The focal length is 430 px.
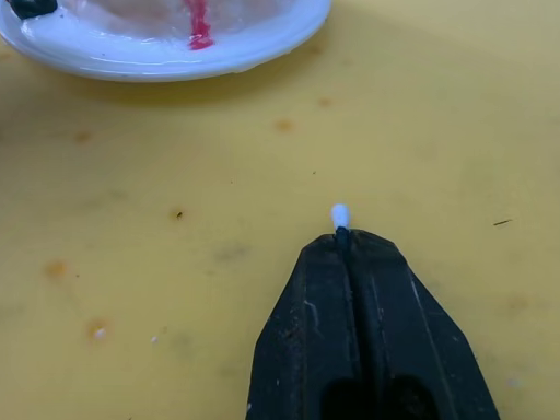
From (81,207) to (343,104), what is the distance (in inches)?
3.38

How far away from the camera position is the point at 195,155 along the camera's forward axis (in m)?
0.126

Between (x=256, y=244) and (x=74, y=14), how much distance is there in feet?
0.340

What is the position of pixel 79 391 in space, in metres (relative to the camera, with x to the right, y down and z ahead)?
(-0.038, 0.035, 0.085)

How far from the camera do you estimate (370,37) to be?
0.563ft

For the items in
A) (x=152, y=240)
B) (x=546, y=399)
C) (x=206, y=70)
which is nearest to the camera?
(x=546, y=399)

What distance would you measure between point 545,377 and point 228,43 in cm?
12.6

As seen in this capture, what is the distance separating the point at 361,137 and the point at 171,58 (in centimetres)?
6.4

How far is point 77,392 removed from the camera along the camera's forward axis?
85 millimetres

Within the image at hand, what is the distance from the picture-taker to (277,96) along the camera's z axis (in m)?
0.146

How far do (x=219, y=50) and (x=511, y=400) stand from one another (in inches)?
4.83

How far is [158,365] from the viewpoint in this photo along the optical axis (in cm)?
8.8

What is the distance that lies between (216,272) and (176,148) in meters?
0.045

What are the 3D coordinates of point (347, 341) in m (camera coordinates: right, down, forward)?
(0.010, 0.020, 0.065)

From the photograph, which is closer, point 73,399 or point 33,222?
point 73,399

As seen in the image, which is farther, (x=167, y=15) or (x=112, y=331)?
(x=167, y=15)

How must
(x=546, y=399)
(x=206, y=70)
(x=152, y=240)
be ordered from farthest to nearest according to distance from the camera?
1. (x=206, y=70)
2. (x=152, y=240)
3. (x=546, y=399)

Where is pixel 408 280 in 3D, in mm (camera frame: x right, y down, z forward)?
(23, 13, 76)

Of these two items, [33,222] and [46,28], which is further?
[46,28]

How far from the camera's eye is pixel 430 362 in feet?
0.201

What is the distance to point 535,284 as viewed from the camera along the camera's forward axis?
0.099 meters

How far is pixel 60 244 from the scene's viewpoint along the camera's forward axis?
0.348 ft

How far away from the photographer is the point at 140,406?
8.3 centimetres
